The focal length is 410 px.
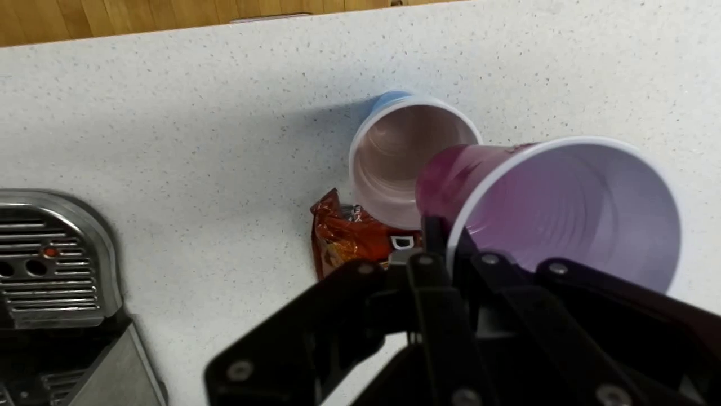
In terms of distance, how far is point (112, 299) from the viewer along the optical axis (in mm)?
424

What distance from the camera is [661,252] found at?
0.551ft

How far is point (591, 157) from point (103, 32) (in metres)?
1.33

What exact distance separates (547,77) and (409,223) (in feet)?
0.69

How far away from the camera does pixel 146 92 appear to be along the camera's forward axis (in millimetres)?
378

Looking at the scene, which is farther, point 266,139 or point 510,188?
point 266,139

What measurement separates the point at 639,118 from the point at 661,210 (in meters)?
0.30

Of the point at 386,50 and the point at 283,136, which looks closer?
the point at 386,50

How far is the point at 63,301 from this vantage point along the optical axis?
409 mm

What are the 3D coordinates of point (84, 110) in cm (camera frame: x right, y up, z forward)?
(-25.8, 8.5, 38.3)

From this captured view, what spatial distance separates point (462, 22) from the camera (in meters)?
0.36

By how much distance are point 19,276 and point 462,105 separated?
0.45 m

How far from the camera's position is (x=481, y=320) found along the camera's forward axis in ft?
0.41

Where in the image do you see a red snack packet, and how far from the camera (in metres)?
[355, 235], 0.379 metres

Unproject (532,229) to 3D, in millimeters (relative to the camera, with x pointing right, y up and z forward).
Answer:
(95, -15, 232)

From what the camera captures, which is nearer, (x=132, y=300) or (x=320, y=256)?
(x=320, y=256)

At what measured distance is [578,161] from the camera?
0.19 meters

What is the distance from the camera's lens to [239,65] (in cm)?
37.2
